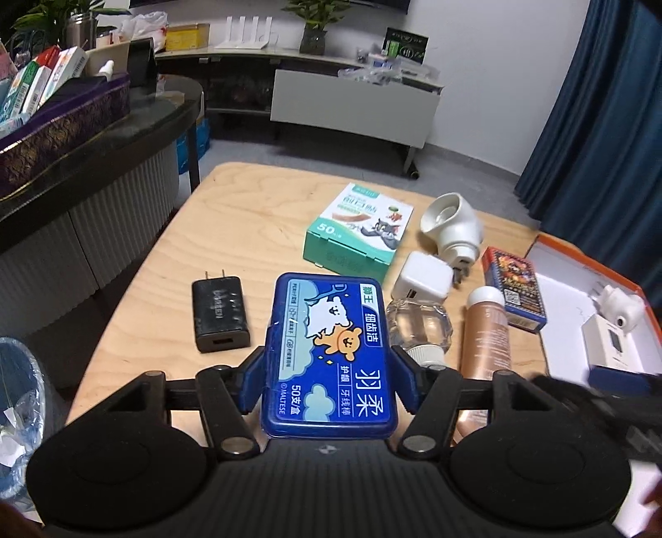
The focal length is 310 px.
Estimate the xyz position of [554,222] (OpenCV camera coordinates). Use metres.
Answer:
(1.102, -0.297, 1.206)

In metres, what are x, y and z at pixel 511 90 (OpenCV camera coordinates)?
(0.955, -1.015, 1.184)

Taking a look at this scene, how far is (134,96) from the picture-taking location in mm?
380

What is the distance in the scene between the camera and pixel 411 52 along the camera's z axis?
1.092 meters

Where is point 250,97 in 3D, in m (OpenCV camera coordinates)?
(-0.339, -0.795, 1.116)

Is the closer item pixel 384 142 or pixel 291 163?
pixel 291 163

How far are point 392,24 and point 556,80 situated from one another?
36.72 inches

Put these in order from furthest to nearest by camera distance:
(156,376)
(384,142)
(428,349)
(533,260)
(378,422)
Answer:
(384,142) > (533,260) > (428,349) > (378,422) > (156,376)

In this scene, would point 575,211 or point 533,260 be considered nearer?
point 533,260

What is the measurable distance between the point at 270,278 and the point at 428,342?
12.7 centimetres

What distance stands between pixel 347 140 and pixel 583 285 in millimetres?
1390

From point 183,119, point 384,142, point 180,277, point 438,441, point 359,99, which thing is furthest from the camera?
point 384,142

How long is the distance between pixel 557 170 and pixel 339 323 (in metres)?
1.607

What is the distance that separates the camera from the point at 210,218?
0.277 meters

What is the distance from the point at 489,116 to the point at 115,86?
5.577 ft

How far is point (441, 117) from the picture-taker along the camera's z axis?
4.617ft

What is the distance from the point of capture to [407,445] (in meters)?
0.061

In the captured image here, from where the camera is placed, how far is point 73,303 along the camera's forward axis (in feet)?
1.043

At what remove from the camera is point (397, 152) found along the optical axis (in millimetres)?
1455

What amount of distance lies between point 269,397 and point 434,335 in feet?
0.387

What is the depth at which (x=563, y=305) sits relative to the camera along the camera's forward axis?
0.281 m

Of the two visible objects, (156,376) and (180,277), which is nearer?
(156,376)

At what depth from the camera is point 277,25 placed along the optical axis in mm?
1065
